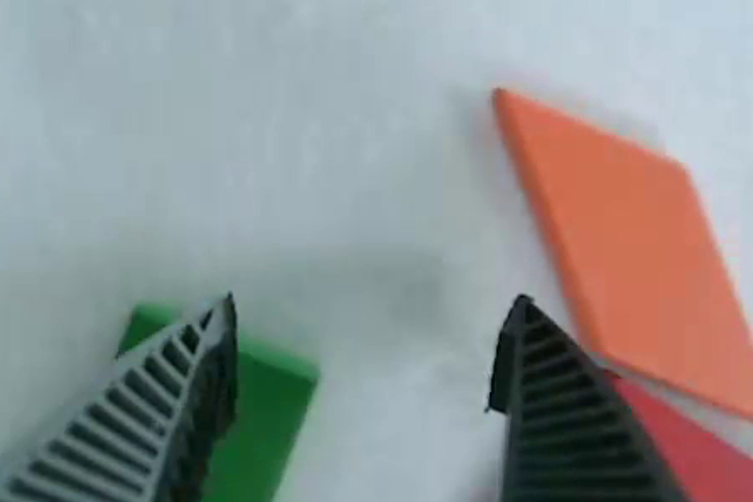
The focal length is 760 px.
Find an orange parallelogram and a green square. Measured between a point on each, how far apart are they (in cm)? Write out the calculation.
Orange parallelogram: at (625, 267), depth ~ 13.1 cm
Green square: at (255, 435), depth ~ 13.5 cm
Difference across the image ~ 7.0 cm
Depth difference = 13.5 - 13.1 = 0.4 cm
Total distance = sqrt(difference across the image**2 + depth difference**2) = sqrt(7.0**2 + 0.4**2) = 7.0 cm
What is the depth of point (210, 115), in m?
0.144
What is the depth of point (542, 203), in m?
0.134
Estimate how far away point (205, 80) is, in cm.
14.4
